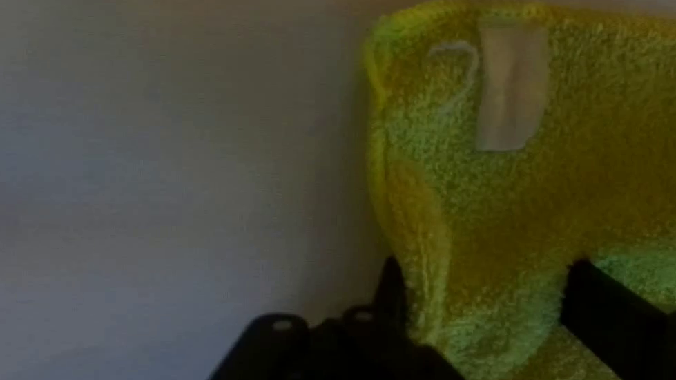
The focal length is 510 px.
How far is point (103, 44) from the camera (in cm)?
15.6
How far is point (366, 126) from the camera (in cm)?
16.2
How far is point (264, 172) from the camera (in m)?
0.164
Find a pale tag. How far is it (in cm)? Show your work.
Position in the image: (513, 85)
Edges: (512, 150), (515, 19)
Size in pixels = √((515 - 512)² + (150 - 19)²) = 131 px
Real size ≈ 4.0 cm
Distance = focal length × real size / size in pixels = 510 × 4.0 / 131 = 15.6 cm
